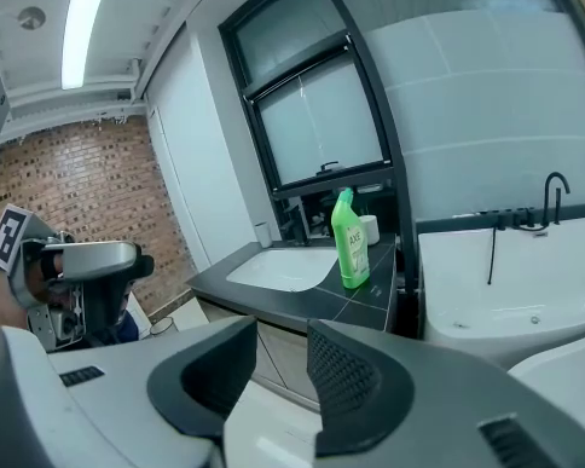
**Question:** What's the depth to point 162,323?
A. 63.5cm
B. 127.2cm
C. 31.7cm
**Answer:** B.

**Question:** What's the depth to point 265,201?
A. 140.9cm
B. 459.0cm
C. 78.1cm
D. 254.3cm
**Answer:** A.

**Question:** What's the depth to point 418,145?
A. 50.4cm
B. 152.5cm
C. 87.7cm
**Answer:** C.

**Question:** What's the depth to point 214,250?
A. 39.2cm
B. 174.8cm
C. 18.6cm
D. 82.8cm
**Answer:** B.

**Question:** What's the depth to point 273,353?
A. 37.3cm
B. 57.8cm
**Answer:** B.

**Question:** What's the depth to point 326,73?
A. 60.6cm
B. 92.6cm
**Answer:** B.

